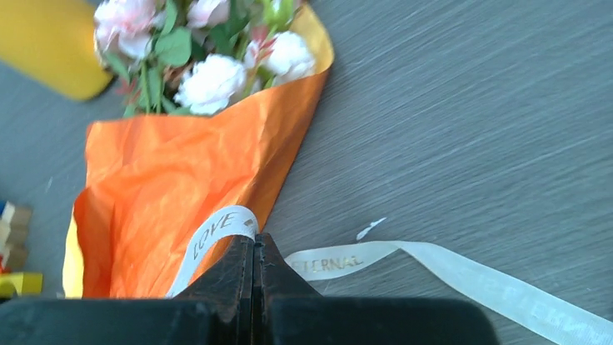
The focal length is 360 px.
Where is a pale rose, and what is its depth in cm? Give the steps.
Location: (211, 85)
Edges: (189, 107), (236, 60)
Size in pixels = √((236 − 189)² + (107 − 60)²) = 66 px
Real size ≈ 5.4 cm
Distance from the camera = focal length × real size ÷ size in pixels = 360 × 5.4 ÷ 66 = 29.5 cm
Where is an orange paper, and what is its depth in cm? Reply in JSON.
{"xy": [177, 167], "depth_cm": 30.3}
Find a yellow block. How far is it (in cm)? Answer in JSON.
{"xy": [20, 283], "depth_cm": 44.5}
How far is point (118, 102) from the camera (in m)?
0.464
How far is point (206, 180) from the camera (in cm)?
29.2
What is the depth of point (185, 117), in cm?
29.3
